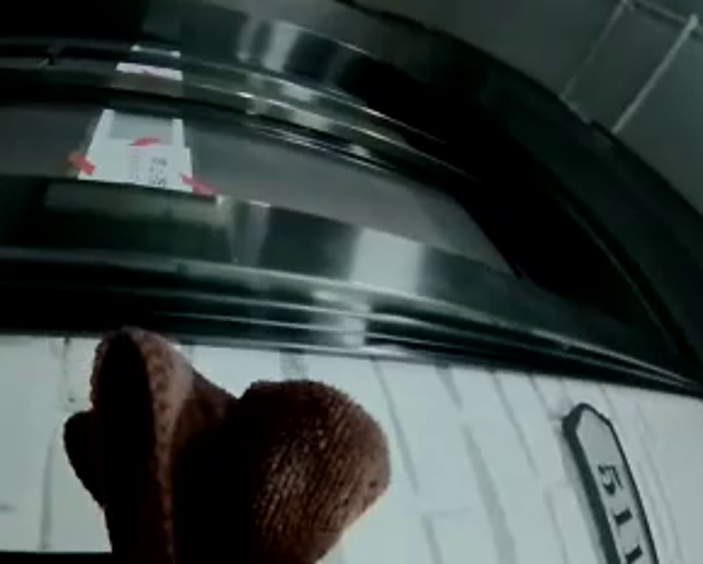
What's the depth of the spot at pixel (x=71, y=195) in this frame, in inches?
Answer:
It's roughly 7 in from the lens.
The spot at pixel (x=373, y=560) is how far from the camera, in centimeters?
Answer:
Approximately 16 cm.
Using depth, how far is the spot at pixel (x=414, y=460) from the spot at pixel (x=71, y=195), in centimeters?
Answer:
Around 26 cm, point to point.
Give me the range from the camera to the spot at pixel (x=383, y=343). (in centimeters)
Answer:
Approximately 26 cm.
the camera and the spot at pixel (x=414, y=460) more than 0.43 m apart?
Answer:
no
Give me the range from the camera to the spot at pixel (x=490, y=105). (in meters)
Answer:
Somewhere near 2.76 m.
